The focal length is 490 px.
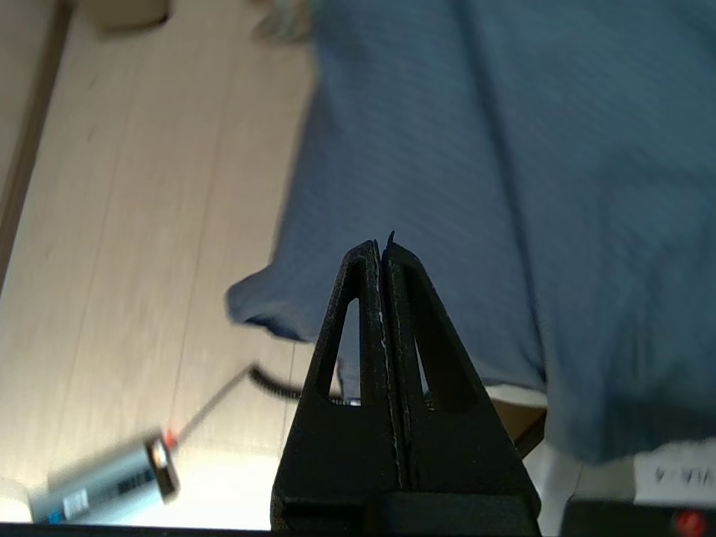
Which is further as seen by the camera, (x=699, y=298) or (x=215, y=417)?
(x=215, y=417)

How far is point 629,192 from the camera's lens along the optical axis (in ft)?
0.943

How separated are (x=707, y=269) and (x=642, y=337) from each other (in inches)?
2.11

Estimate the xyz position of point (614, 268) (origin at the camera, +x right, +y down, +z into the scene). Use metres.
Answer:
(0.153, 0.000, 0.296)

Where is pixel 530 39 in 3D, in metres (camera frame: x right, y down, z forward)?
(0.102, -0.135, 0.292)

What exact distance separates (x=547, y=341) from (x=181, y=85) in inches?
37.04

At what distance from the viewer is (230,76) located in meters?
0.993

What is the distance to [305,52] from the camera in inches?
40.03

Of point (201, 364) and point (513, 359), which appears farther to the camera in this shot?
point (201, 364)

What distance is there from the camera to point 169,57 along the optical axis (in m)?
1.009

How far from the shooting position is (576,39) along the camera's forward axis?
29.1 centimetres

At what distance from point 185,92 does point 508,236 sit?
891mm

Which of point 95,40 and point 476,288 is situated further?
point 95,40

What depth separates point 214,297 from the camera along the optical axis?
909 millimetres

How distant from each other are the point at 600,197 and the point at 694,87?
0.079 m

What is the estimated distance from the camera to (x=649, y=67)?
286 mm

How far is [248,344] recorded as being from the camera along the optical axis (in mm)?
889

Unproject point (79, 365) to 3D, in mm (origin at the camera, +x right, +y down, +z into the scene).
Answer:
(-528, 185, 888)

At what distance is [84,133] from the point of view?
979 mm

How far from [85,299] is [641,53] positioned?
0.951 m

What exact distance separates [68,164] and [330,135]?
34.49 inches
